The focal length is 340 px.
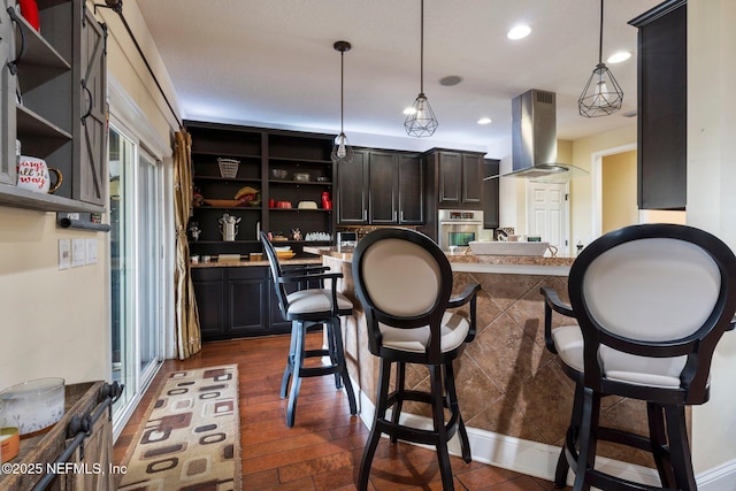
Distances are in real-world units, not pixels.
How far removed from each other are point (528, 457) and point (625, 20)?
3.04 m

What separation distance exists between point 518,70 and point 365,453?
3.48 m

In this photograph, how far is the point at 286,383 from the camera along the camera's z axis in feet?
8.33

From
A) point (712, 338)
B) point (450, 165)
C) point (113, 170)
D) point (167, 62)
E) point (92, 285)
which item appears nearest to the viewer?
point (712, 338)

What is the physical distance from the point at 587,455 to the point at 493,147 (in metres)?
5.50

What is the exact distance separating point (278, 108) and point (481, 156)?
318cm

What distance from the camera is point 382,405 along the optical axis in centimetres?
159

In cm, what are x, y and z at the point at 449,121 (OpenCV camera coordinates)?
(113, -173, 477)

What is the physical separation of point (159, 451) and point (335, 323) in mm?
1197

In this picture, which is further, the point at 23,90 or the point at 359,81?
the point at 359,81

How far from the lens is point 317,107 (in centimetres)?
423

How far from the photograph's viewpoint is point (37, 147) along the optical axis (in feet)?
3.66

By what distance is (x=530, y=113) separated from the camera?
378 centimetres

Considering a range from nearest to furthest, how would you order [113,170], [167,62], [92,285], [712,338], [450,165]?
[712,338] < [92,285] < [113,170] < [167,62] < [450,165]

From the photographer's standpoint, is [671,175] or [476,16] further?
[476,16]

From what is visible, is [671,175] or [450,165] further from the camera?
[450,165]

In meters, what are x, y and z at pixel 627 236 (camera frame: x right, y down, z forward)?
(0.79, -0.03, 1.04)

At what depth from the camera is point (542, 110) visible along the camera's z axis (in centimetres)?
379

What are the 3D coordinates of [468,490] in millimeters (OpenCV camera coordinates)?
(471, 1147, 1606)

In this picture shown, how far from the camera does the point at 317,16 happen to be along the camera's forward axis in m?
2.46

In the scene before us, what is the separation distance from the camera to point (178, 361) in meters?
3.38

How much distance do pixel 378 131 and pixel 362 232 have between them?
158cm

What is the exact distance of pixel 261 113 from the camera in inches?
174
